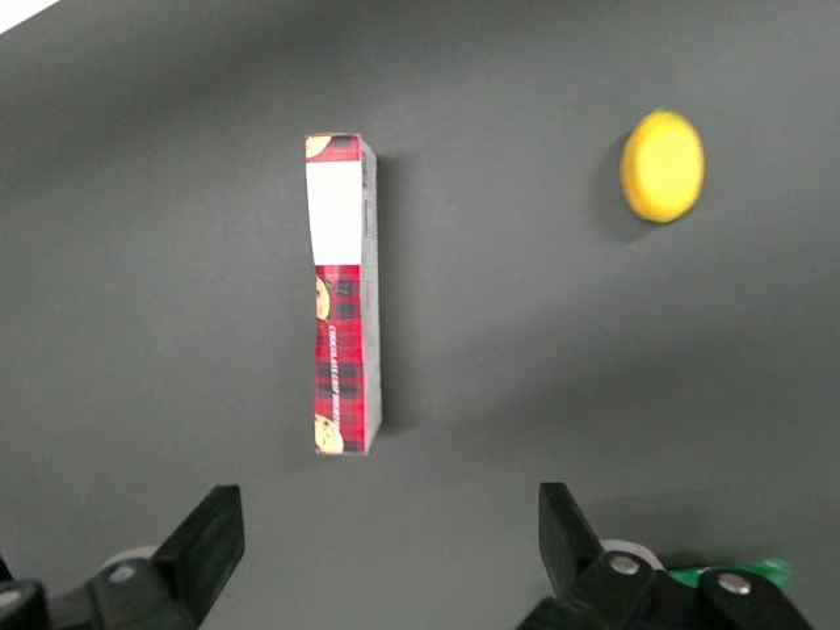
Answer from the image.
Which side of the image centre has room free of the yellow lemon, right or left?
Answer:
left
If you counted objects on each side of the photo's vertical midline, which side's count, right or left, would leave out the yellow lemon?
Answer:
left
